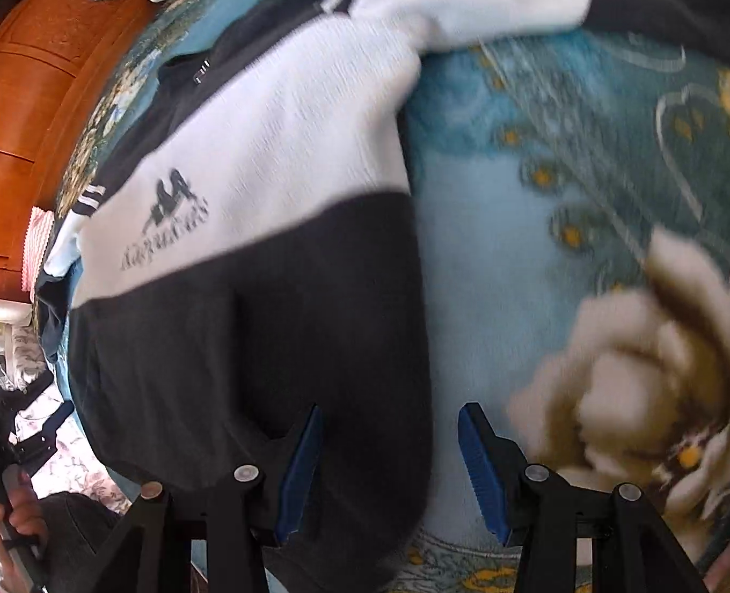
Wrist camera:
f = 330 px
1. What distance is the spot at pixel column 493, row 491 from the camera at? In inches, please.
2.7in.
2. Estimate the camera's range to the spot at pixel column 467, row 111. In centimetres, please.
15.8cm.
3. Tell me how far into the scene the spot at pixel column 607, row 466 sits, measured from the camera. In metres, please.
0.101m.
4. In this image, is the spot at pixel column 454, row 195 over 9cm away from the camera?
Yes.
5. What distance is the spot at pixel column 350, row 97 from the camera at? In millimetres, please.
155mm.
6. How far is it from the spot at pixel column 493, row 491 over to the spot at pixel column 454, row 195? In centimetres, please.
13.2cm.
